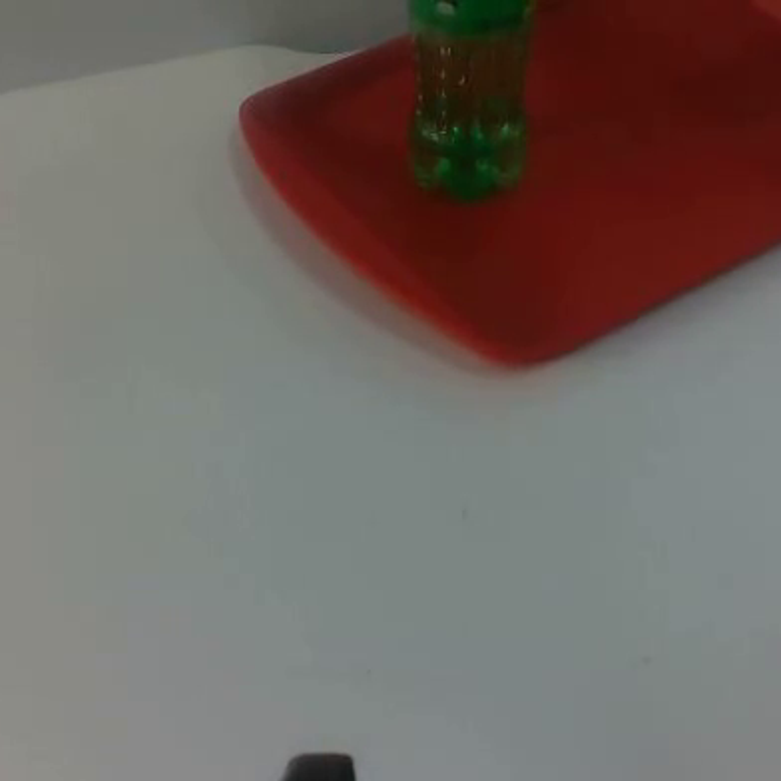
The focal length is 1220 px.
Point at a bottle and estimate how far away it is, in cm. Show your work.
Location: (469, 130)
Edge pixels: (417, 99), (522, 99)
Size in pixels = 522 - 417 = 105 px
True size ≈ 5.2 cm
Depth = focal length * true size / size in pixels = 1220 * 5.2 / 105 = 60.4 cm
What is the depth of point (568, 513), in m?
0.510
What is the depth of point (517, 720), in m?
0.447
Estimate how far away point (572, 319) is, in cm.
57.7
